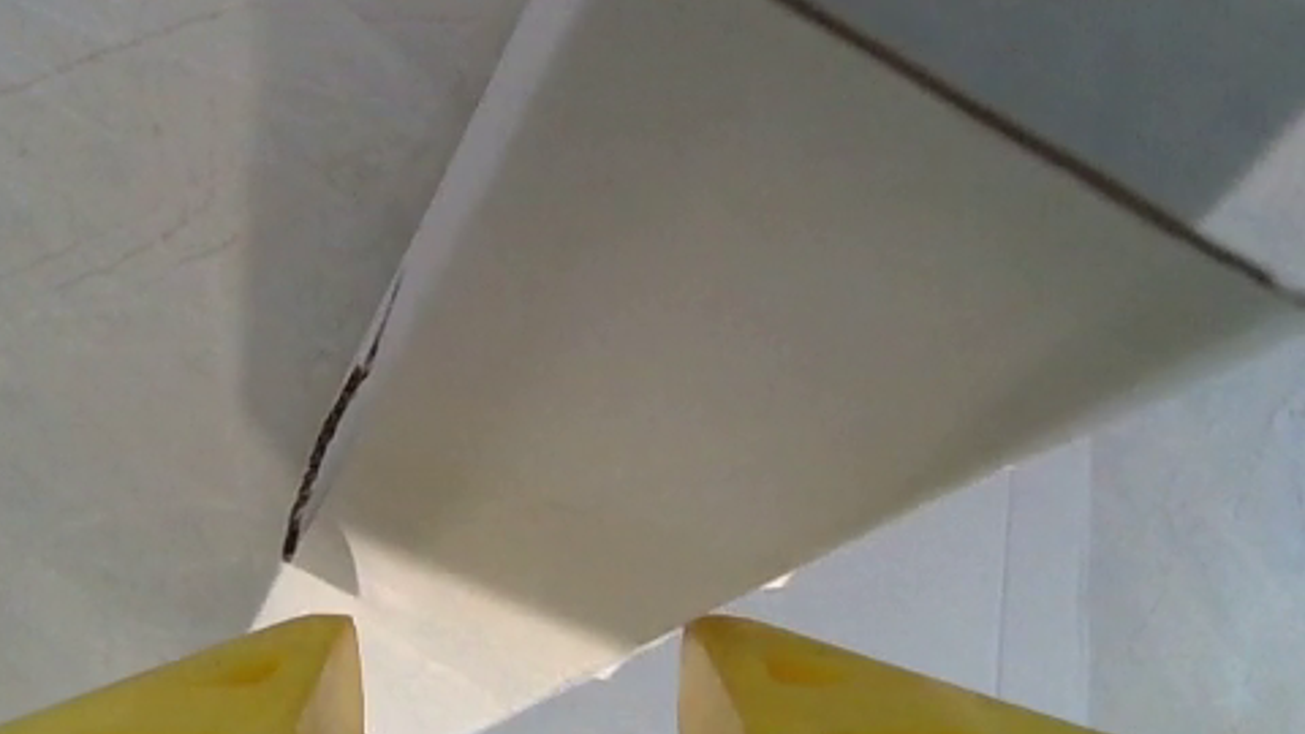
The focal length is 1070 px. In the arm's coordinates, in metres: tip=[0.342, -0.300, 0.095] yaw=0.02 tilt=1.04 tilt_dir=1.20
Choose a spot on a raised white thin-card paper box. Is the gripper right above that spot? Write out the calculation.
Raised white thin-card paper box: pixel (827, 324)
Where the gripper would land: (421, 694)
Offset right in the picture ~ -0.012 m, after correcting for the viewing angle (in raw pixels, the point is right of the landing spot)
Offset up in the picture ~ 0.012 m
Picture right, in the arm's axes = (cos(yaw), sin(yaw)) = (cos(0.02), sin(0.02)) = (1.000, 0.020)
Picture up, in the arm's axes = (-sin(yaw), cos(yaw)) = (-0.020, 1.000)
Move = offset right * picture right + offset up * picture up = -0.012 * (1.000, 0.020) + 0.012 * (-0.020, 1.000) = (-0.012, 0.012) m
Target = tip + move = (0.342, -0.300) + (-0.012, 0.012) = (0.330, -0.288) m
Length of the move = sqrt((-0.012)**2 + 0.012**2) = 0.017 m
Lined up (within 0.02 m)? 0.017 < 0.02, so yes
